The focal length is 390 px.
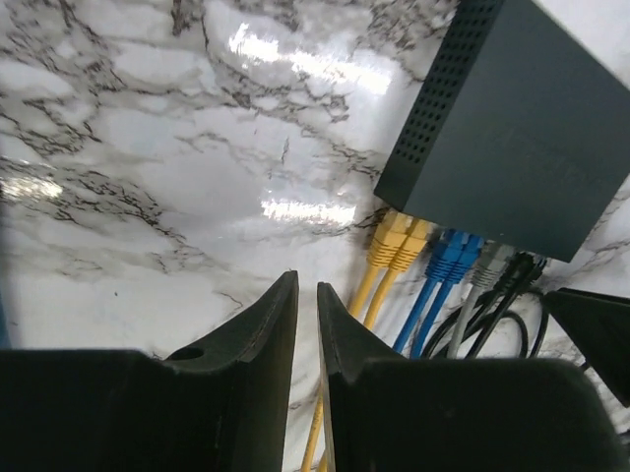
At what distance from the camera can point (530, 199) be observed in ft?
0.680

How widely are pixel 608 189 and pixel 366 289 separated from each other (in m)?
0.165

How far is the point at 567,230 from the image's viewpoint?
0.237 metres

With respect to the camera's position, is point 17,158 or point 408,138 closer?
point 17,158

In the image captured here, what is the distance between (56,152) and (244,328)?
3.83 inches

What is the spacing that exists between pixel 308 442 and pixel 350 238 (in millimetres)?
144

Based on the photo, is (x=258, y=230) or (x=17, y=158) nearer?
(x=17, y=158)

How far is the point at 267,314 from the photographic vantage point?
105 mm

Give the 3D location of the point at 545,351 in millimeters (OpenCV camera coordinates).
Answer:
(216, 105, 361)

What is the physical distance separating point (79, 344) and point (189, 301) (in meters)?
0.050

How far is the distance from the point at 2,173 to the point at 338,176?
128 mm

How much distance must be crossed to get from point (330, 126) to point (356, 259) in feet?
0.246

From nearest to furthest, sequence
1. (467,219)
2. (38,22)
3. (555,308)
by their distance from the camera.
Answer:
(38,22) < (467,219) < (555,308)

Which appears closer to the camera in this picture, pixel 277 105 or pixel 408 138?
pixel 277 105

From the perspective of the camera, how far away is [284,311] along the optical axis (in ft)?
0.380

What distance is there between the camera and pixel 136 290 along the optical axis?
0.547 ft

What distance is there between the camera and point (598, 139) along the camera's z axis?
208 mm

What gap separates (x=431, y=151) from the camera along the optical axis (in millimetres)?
165

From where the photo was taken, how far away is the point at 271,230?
181mm

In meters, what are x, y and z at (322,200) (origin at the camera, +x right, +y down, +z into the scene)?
(0.002, -0.019, 0.184)

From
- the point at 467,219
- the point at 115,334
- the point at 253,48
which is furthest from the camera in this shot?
the point at 467,219

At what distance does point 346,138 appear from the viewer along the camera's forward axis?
17.5 centimetres

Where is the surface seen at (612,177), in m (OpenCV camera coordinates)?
(0.178, -0.038, 0.230)
